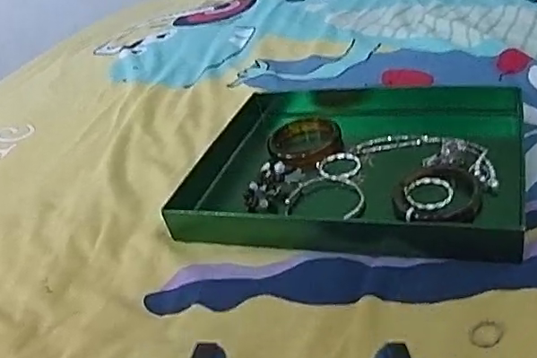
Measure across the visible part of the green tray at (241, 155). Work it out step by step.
Real size ≈ 31.1 cm
Edge pixels: (190, 170), (524, 174)
Apparent size = √((524 − 190)² + (174 − 170)²) = 334 px
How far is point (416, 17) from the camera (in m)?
0.805
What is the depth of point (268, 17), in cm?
97.3
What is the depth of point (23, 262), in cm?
50.3
